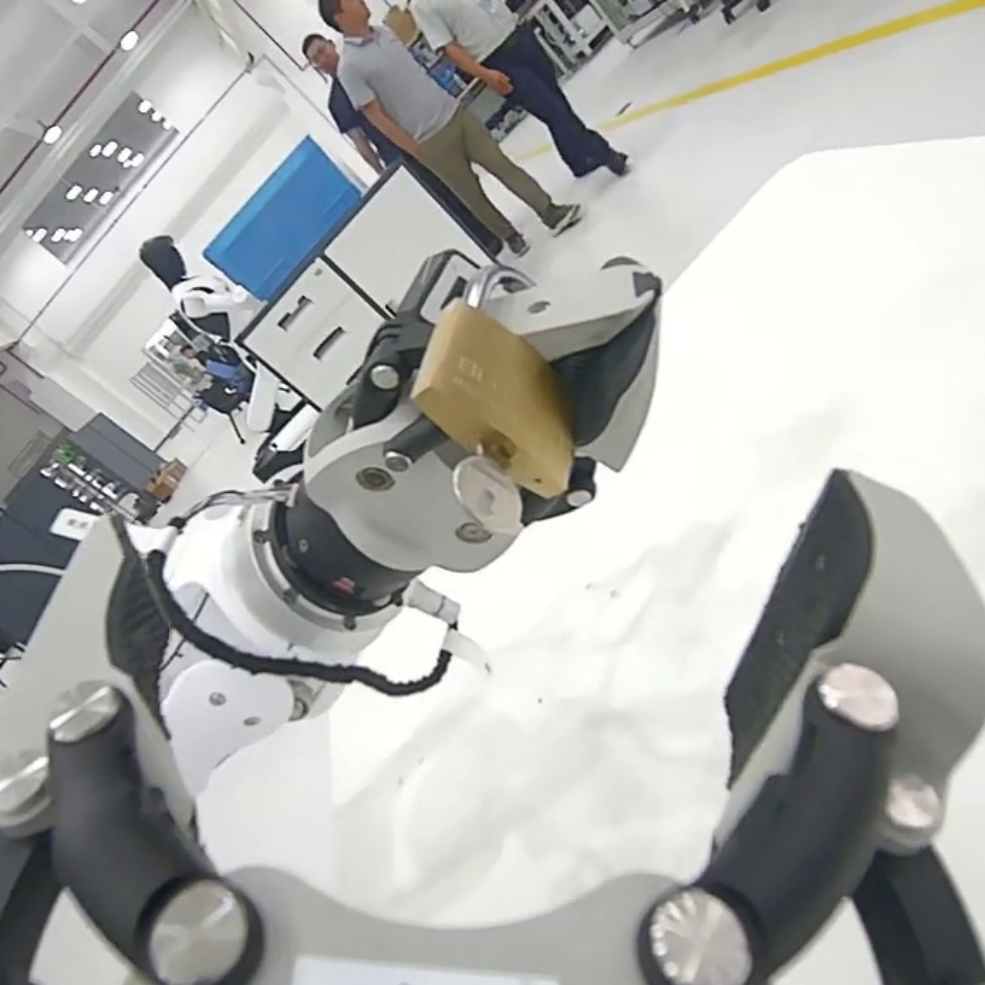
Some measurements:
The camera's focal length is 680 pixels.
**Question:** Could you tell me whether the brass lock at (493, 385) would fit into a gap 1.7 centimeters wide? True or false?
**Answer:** False

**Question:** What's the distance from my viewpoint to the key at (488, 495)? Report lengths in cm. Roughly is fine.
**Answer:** 20 centimeters

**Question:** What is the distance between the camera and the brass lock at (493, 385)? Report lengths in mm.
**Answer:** 166 millimeters

